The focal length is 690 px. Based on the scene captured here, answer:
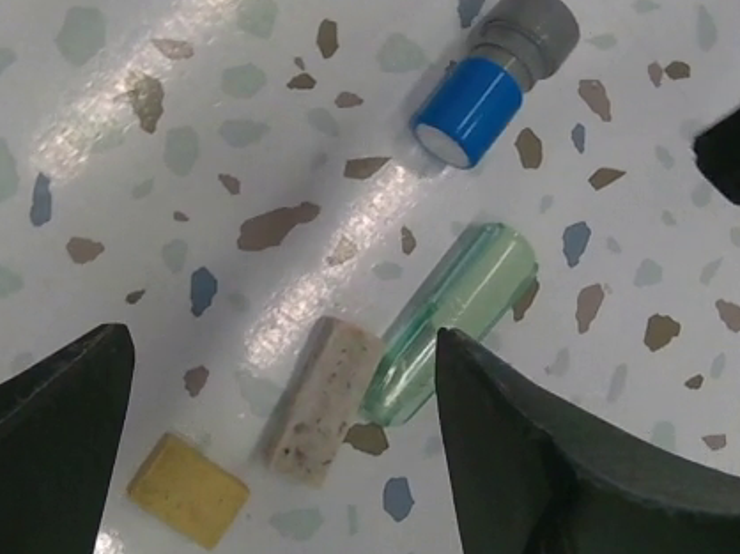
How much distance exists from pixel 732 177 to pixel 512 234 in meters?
0.143

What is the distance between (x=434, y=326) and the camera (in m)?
0.246

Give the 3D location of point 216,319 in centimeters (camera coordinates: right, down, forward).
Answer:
(-5.1, 1.4, 22.9)

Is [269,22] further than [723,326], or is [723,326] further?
[723,326]

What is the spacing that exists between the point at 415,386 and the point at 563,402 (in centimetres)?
14.3

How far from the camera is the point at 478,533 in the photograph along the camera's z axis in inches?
4.62

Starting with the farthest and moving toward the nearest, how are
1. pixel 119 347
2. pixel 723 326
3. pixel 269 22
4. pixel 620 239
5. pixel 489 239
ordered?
pixel 723 326, pixel 620 239, pixel 489 239, pixel 269 22, pixel 119 347

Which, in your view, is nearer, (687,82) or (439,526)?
(439,526)

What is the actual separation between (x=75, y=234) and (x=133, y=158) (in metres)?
0.030

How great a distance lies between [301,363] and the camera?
0.241 metres

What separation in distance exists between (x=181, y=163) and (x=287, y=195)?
0.124 ft

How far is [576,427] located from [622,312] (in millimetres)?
212

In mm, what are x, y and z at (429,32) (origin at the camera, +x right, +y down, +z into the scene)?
(22, -92, 255)

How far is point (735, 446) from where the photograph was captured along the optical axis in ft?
1.044

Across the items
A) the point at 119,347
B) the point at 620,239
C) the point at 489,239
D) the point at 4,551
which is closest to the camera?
the point at 4,551

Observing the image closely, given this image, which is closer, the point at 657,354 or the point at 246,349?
the point at 246,349

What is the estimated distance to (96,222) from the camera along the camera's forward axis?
0.213 m

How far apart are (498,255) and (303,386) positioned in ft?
0.278

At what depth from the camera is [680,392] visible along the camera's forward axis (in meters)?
0.306

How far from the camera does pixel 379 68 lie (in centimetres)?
24.8

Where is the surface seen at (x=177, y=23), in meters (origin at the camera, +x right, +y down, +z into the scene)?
(-0.064, -0.084, 0.220)

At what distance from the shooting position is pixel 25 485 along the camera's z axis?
0.092m

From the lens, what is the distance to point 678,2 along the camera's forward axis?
11.82 inches
